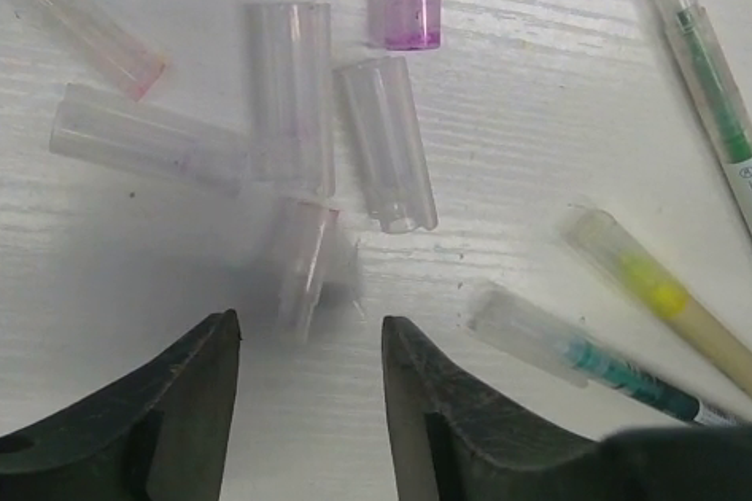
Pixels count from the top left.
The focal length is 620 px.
**Quick check: how far is the yellow pen near x=595, y=234 from the pen cap near x=377, y=86? No need to be exact.**
Around 3in

